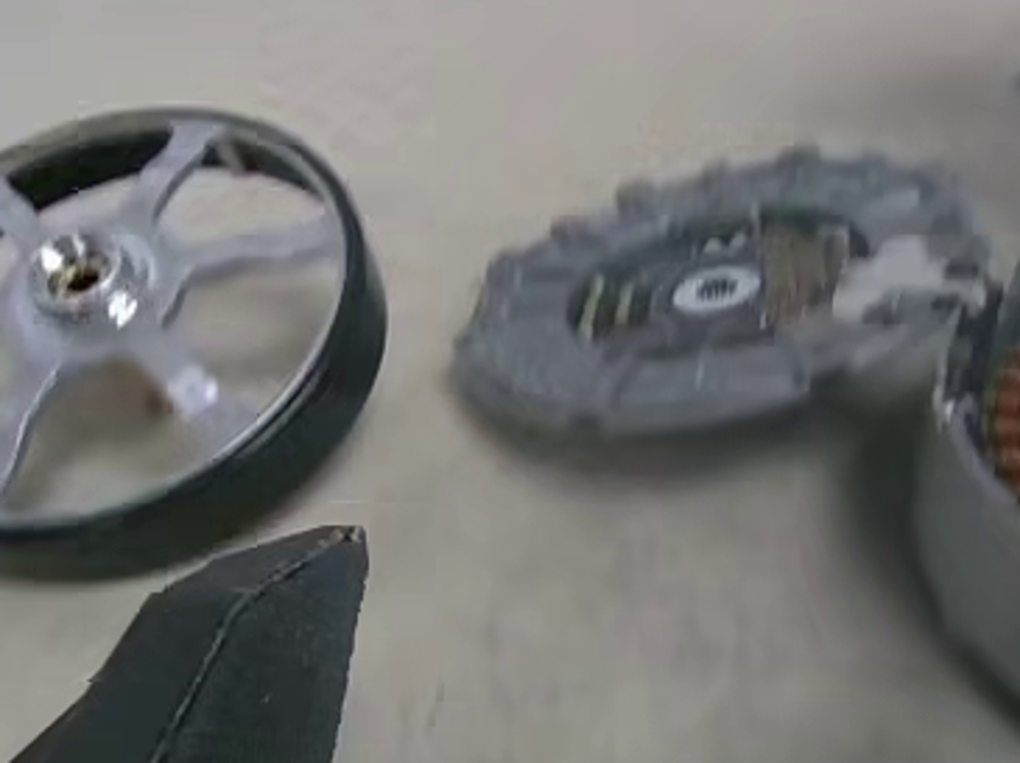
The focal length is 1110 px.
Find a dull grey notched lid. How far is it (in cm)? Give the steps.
Location: (691, 306)
Endpoints: (456, 350), (981, 241)
Size in the image = sqrt((981 - 456)^2 + (350 - 241)^2) = 536 px
Physical size: about 8.0 cm
Distance from the camera = focal length * physical size / size in the image = 1110 * 8.0 / 536 = 16.6 cm
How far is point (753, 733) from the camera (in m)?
0.131
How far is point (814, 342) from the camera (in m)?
0.153
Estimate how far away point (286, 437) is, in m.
0.150
